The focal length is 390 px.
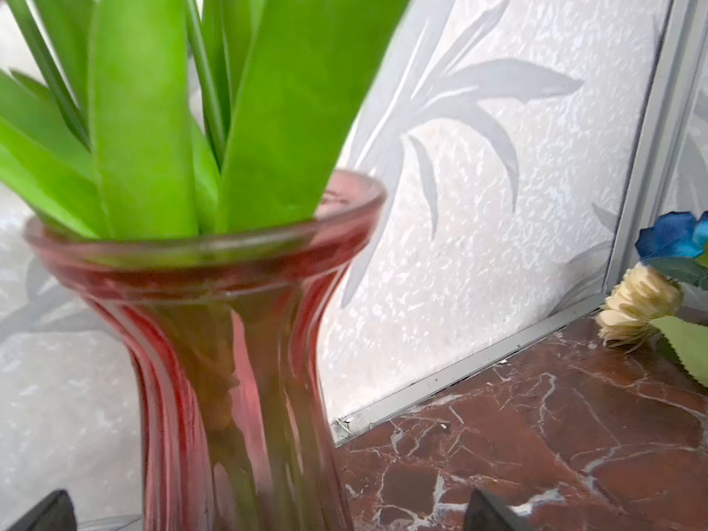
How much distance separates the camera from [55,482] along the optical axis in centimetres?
21.8

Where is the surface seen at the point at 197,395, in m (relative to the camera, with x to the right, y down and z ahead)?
(-0.046, 0.036, 0.107)

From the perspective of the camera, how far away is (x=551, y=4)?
43.3 centimetres

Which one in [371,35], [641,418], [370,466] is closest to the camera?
[371,35]

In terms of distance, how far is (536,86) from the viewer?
0.453 metres

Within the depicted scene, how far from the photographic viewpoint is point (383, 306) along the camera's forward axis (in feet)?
1.259

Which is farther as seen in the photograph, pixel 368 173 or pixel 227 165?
pixel 368 173

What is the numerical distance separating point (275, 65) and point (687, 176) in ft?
2.235

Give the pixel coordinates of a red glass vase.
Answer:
(232, 364)

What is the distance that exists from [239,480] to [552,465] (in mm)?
272

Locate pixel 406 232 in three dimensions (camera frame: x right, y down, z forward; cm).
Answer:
(4.3, -2.7, 38.2)

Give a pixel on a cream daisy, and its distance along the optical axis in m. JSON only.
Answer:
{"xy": [635, 302], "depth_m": 0.452}

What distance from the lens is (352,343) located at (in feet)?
1.209

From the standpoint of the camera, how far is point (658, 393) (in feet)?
1.314

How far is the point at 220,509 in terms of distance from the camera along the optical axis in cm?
12.2

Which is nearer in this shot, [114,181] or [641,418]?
[114,181]

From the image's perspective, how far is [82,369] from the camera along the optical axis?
0.218 m

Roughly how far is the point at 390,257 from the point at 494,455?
16.9 cm

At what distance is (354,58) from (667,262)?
490 mm
